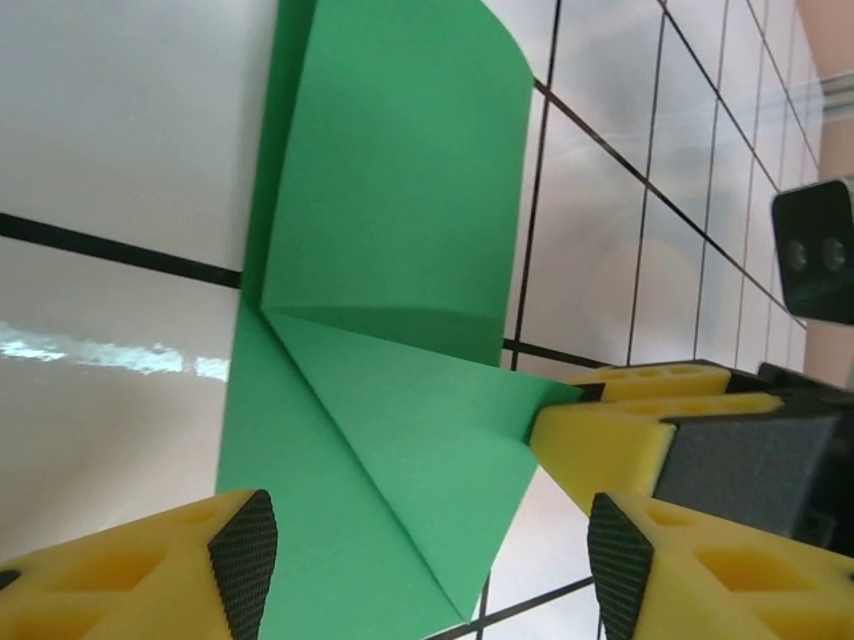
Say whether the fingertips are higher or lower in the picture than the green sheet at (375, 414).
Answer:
lower
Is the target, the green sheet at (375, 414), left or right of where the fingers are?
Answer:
left
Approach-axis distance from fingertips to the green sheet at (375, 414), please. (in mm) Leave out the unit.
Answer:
43
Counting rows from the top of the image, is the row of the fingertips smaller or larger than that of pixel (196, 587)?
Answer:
smaller
